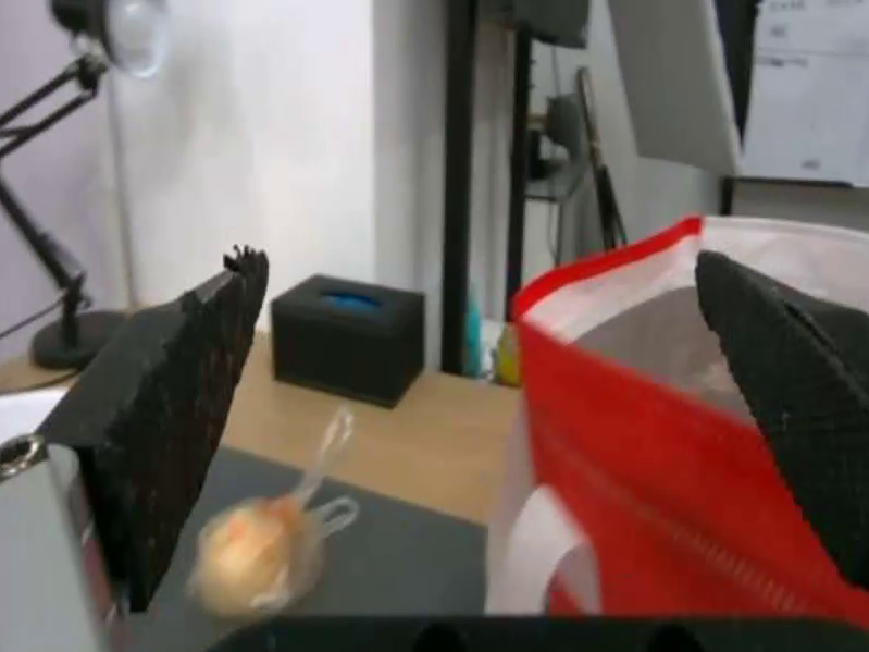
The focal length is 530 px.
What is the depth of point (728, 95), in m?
1.461
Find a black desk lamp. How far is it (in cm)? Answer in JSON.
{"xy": [109, 8], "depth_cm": 69.5}
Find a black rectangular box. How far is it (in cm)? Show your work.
Pixel: (352, 336)
Edges: (271, 326), (424, 353)
Span in pixels = sqrt((424 - 271)^2 + (353 - 326)^2) = 155 px
True span: about 22.8 cm
Depth = focal length * true span / span in pixels = 530 * 22.8 / 155 = 78.0 cm
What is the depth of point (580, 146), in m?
2.645
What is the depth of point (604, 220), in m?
2.717
